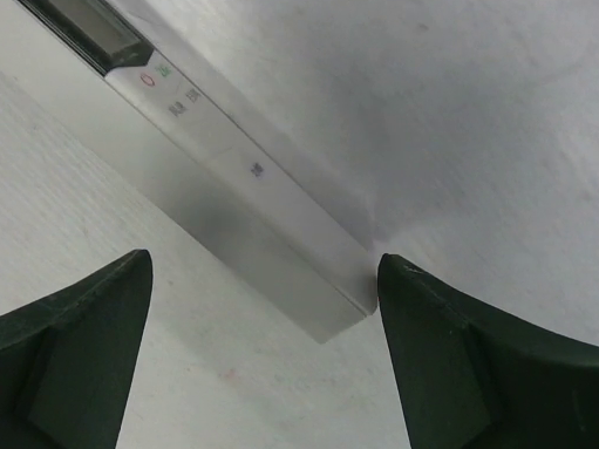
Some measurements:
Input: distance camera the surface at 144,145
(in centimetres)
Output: ~12.4 cm
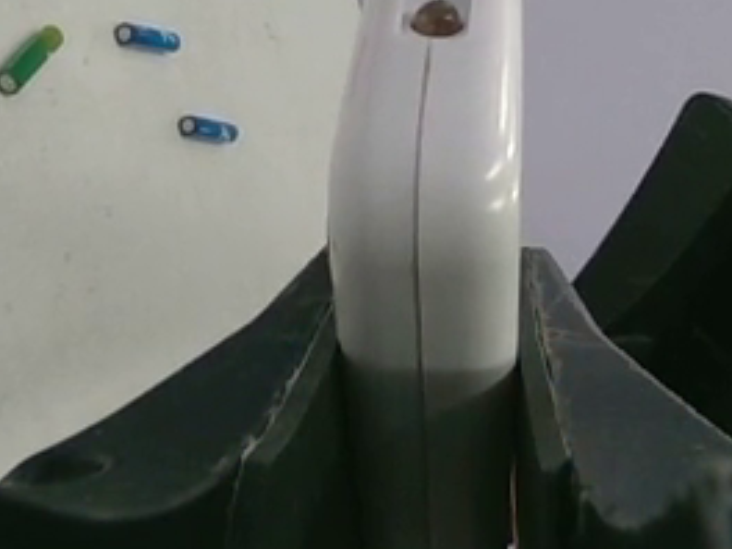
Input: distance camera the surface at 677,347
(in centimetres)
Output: ~23.5 cm
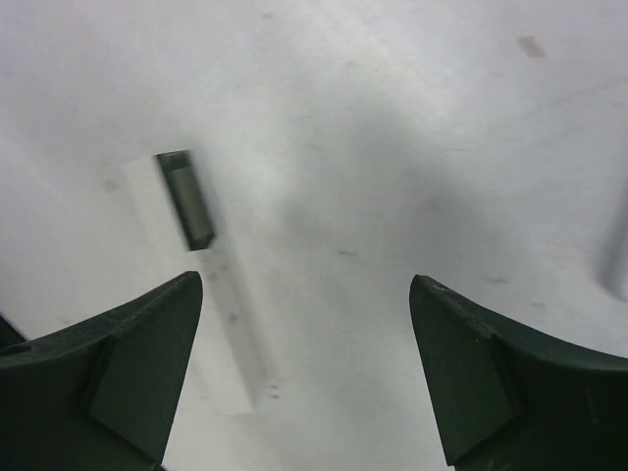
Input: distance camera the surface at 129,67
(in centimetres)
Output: ~20.4 cm
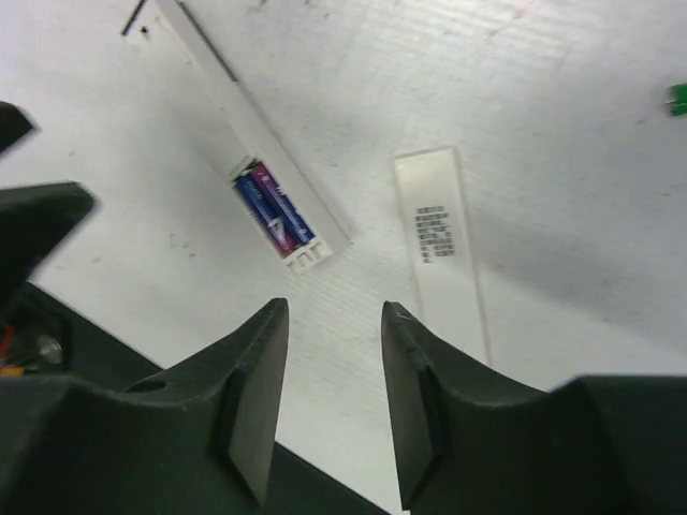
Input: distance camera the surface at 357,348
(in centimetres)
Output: ~24.2 cm
